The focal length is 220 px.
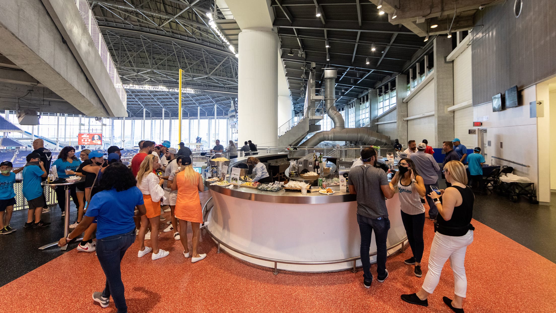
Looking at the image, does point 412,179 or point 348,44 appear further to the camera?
point 348,44

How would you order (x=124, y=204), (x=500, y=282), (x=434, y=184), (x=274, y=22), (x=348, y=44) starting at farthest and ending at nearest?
(x=348, y=44) > (x=274, y=22) > (x=434, y=184) > (x=500, y=282) > (x=124, y=204)

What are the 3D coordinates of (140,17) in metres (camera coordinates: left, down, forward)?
(9.20, -9.30, 15.07)

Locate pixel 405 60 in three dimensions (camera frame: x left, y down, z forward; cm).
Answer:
(-881, -665, 1555)

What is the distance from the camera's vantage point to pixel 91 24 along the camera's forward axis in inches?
266

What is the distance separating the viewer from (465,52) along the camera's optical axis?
9656 millimetres

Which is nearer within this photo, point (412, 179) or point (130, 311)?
point (130, 311)

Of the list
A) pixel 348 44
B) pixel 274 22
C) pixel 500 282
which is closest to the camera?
pixel 500 282

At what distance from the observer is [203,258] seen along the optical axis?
3359 mm

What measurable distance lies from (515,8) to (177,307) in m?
9.94

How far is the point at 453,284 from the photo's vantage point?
2664 mm

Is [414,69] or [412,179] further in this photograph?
[414,69]

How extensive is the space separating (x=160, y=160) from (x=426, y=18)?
9.66 m

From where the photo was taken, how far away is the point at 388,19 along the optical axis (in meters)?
7.98

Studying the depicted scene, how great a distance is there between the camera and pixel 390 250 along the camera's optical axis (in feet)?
10.9

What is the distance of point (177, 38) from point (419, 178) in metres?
19.2

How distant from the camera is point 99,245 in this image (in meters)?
1.93

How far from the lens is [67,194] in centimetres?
378

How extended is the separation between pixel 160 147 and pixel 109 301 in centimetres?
420

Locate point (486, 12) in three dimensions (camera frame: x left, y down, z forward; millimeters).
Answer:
(-6961, -4788, 7484)

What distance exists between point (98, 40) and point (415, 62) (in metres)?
16.7

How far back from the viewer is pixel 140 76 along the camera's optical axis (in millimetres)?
23953

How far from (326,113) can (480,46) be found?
11.1 meters
